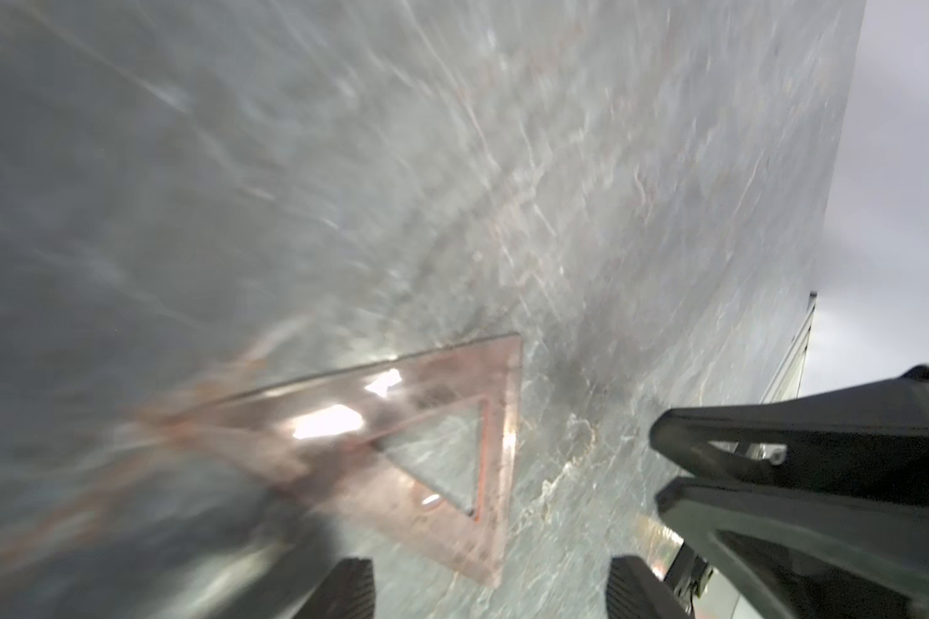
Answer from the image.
### Which direction, left or right, aligns the end effector with the triangle at (x=308, y=432)?
left

### What forward advance puts the fingertips level with the triangle at (x=308, y=432), in mm?
8 millimetres

### How big a vertical shift, in the gripper's own frame, aims the gripper at the triangle at (x=308, y=432), in mm?
up by 33 millimetres

